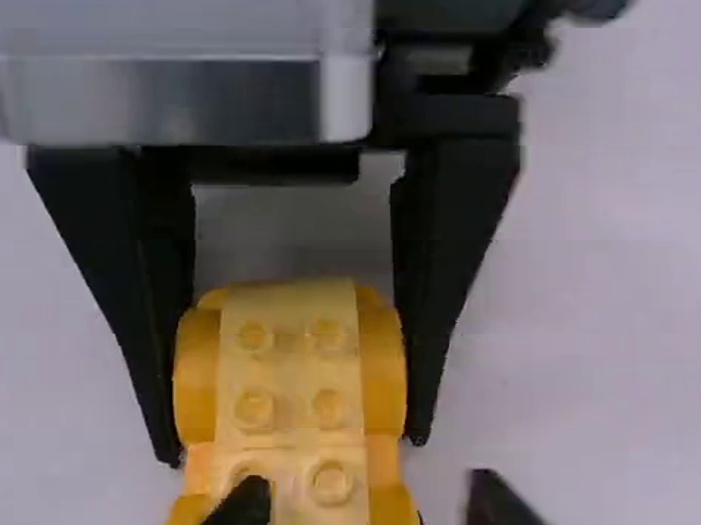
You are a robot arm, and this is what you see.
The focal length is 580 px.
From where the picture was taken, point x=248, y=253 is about 18.7 centimetres away.
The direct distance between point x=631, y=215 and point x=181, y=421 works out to 16.6 centimetres.
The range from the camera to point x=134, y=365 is 13.3 centimetres.
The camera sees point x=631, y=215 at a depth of 20.4 centimetres.
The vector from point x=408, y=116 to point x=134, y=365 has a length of 8.2 centimetres.
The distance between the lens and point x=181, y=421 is 12.6 centimetres.
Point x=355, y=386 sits 12.6 centimetres from the camera.
